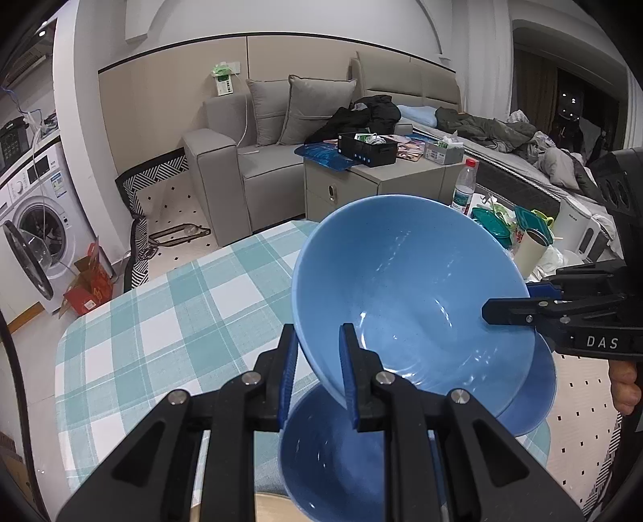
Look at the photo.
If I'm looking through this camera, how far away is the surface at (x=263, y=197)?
1.116 m.
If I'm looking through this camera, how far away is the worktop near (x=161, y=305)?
0.375 m.
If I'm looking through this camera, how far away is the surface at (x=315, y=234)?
0.151 m.
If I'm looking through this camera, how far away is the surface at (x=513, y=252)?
0.588 m.
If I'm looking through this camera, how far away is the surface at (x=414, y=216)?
0.183 m.
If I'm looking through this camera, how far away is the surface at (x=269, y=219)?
1.219 m.
